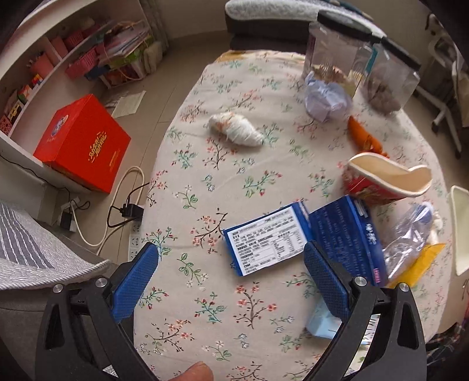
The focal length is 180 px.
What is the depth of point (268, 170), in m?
0.238
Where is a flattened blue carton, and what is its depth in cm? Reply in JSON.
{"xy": [265, 239], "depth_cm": 19.2}
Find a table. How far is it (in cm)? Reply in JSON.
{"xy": [264, 182], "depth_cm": 23.4}
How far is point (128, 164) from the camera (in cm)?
60.4
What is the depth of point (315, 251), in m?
0.095
